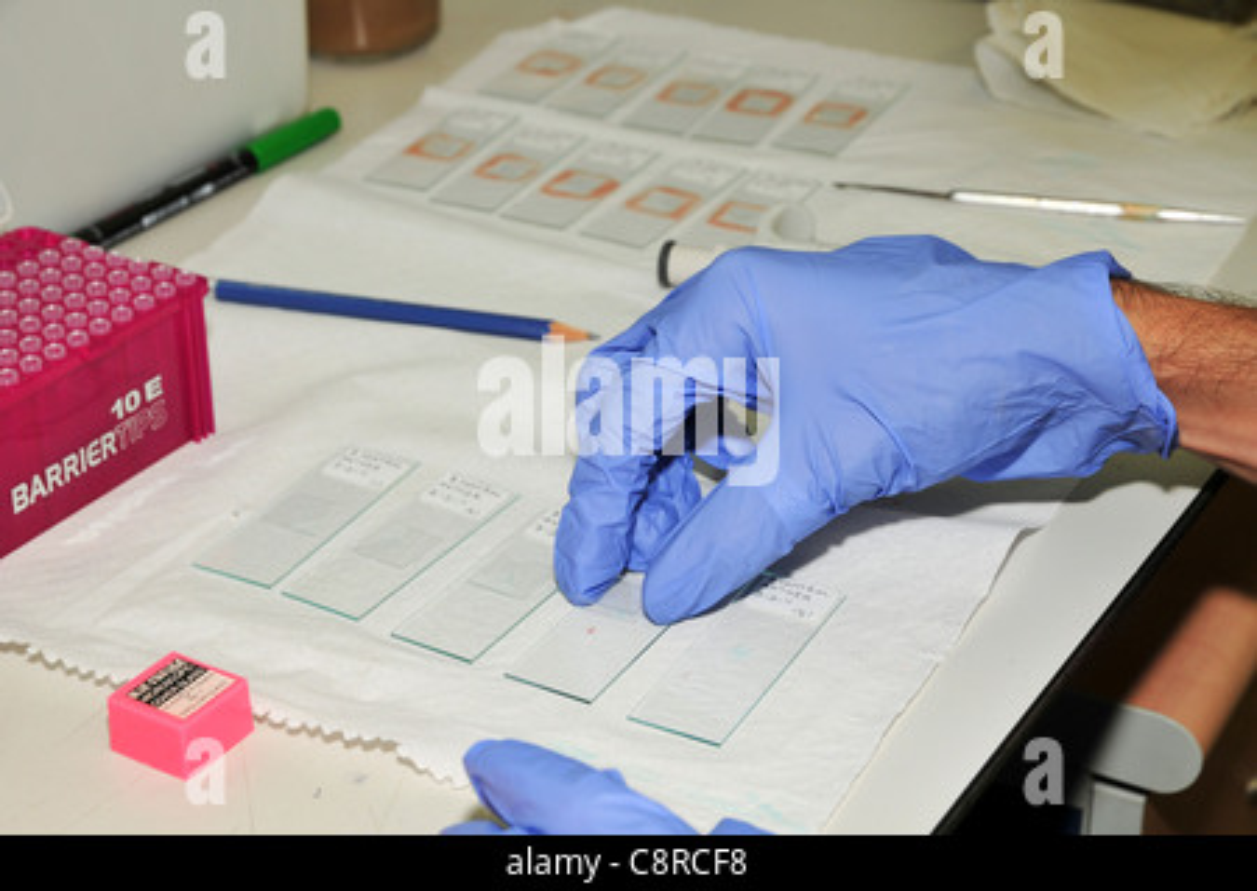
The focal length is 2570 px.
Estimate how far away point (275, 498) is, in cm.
80.7
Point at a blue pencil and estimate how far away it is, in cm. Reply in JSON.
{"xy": [395, 311], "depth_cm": 90.0}
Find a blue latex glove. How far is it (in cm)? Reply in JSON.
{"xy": [842, 406], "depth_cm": 76.5}
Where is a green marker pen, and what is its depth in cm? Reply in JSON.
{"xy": [213, 180], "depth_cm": 98.3}
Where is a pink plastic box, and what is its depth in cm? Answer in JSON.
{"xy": [180, 716], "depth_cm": 69.7}
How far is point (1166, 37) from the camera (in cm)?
109.8
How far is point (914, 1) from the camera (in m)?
1.20
